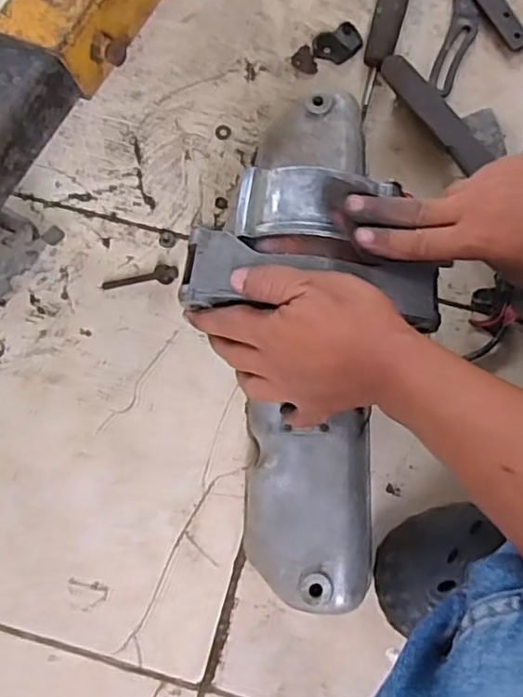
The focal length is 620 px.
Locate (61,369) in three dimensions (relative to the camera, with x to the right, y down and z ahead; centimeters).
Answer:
(-19.9, 1.9, 65.1)

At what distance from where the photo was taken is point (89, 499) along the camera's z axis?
629 mm

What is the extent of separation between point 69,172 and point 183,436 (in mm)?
315

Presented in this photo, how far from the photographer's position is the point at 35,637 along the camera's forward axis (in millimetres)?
614

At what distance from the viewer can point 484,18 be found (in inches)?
26.17

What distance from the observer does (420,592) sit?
52.7 centimetres

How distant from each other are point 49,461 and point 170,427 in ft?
0.395

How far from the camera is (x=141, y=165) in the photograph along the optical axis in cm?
68.4

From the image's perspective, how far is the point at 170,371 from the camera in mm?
637

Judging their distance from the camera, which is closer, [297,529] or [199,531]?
[297,529]

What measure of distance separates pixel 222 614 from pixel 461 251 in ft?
1.341

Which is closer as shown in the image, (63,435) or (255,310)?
(255,310)

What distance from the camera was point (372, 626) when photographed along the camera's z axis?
58.6 centimetres

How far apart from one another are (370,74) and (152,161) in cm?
26.2

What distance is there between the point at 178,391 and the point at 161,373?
0.086 ft

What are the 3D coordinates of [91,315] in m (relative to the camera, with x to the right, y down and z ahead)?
(-0.173, -0.036, 0.659)

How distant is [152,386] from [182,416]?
0.143 feet

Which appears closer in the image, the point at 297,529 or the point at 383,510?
the point at 297,529

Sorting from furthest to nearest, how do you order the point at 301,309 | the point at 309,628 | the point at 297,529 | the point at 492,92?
the point at 492,92
the point at 309,628
the point at 297,529
the point at 301,309

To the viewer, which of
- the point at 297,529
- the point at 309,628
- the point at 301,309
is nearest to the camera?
the point at 301,309

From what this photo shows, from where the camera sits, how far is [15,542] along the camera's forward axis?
62.8 cm

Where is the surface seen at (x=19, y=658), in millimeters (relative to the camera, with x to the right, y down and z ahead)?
(-216, 279, 608)

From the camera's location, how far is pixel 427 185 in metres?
0.635
